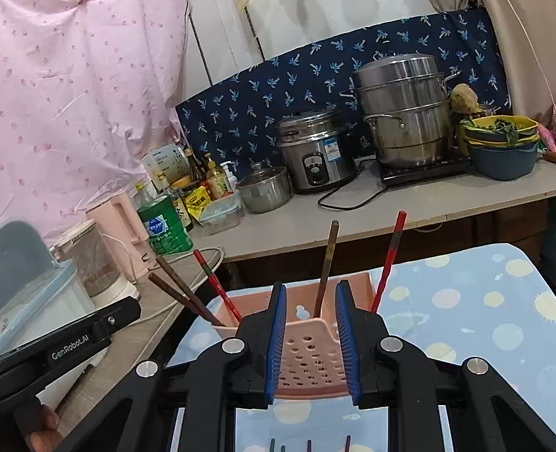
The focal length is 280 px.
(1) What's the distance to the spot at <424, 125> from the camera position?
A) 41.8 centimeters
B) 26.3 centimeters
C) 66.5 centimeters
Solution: C
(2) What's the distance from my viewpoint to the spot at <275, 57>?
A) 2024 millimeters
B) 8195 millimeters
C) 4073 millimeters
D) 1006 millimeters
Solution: D
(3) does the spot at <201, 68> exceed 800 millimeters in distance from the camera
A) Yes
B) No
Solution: A
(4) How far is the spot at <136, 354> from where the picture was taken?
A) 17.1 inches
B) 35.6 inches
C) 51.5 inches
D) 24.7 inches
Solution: A
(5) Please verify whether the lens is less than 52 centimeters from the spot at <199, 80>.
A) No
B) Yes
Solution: A
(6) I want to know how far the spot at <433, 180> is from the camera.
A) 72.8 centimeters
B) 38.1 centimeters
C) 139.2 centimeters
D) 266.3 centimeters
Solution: A
